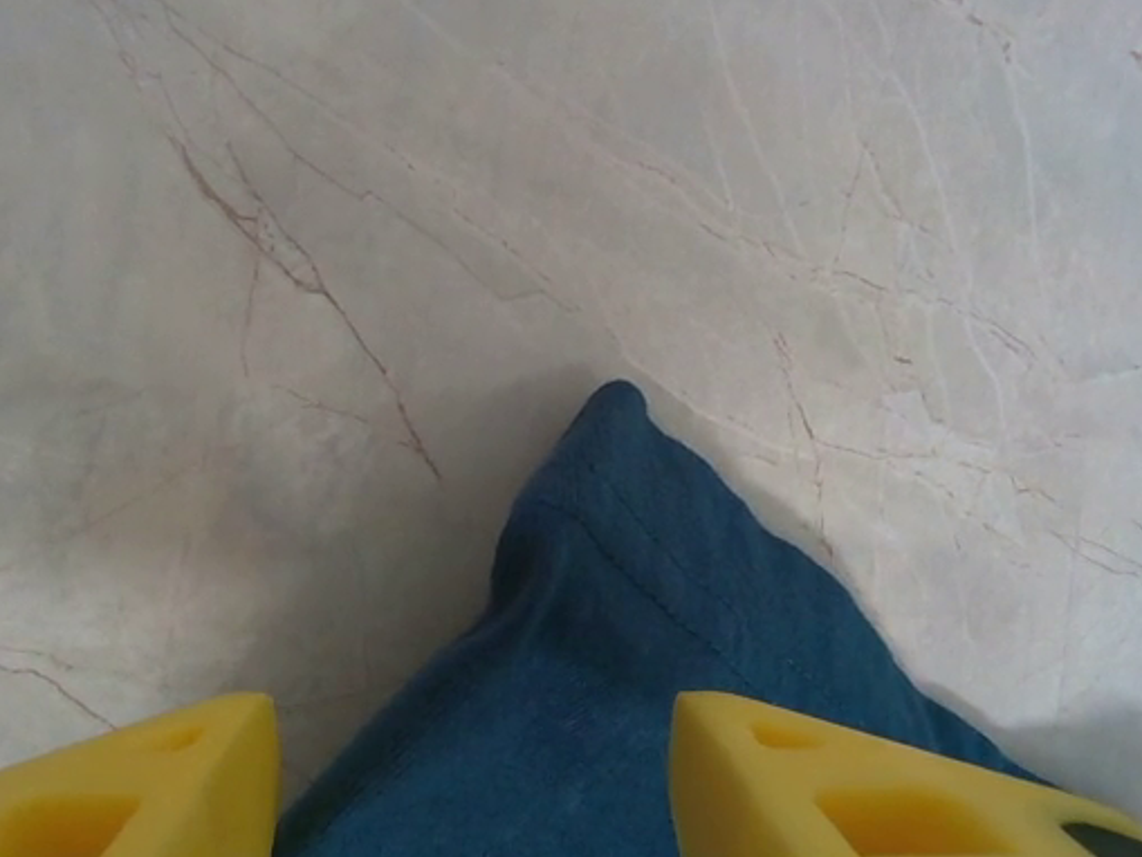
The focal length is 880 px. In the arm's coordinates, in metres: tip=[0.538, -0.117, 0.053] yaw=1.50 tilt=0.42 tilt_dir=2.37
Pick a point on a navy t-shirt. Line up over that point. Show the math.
Navy t-shirt: at (615, 606)
Spot straight below the gripper: (442, 684)
Gap right in the image ≈ 0.023 m
Gap up in the image ≈ 0.008 m
Image right, in the arm's axes = (cos(yaw), sin(yaw)) = (cos(1.50), sin(1.50)) = (0.071, 0.997)
Image up, in the arm's axes = (-sin(yaw), cos(yaw)) = (-0.997, 0.071)
Move = gap right × image right + gap up × image up = 0.023 × (0.071, 0.997) + 0.008 × (-0.997, 0.071) = (-0.006, 0.023) m
New position = tip + move = (0.538, -0.117) + (-0.006, 0.023) = (0.532, -0.094) m
Length of the move = √((-0.006)² + 0.023²) = 0.024 m
Lined up before moving (within 0.02 m)? 0.024 ≥ 0.02, so no
